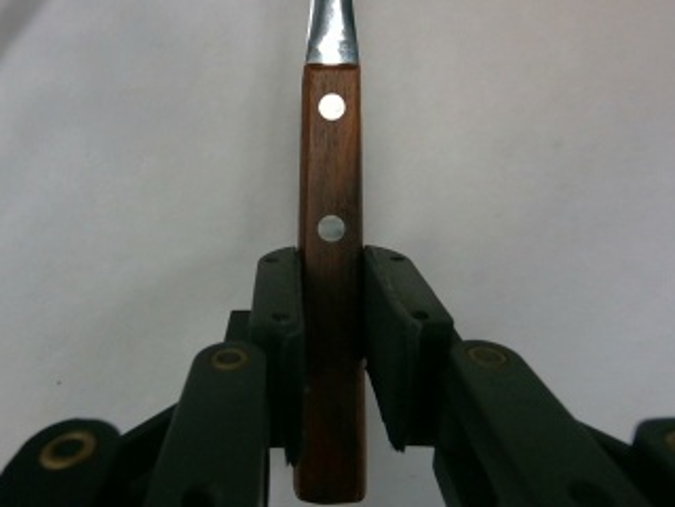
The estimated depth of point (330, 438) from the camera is 8.7cm.
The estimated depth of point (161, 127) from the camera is 11.8cm.
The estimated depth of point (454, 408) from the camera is 6.7cm.
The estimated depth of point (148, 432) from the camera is 6.1cm.
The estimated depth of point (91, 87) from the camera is 11.6cm.
